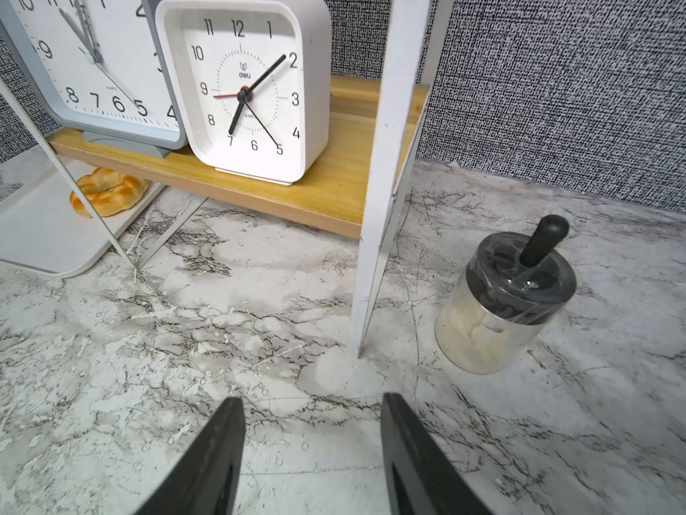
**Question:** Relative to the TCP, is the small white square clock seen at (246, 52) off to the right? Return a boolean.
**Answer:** False

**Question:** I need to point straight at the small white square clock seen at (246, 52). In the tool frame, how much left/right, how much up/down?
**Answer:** To line the gripper up with the small white square clock seen at (246, 52) in its own frame, it should move 1.4in to the left and 4.2in up.

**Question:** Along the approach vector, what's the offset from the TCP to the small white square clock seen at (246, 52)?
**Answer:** The small white square clock seen at (246, 52) is 4.7in ahead.

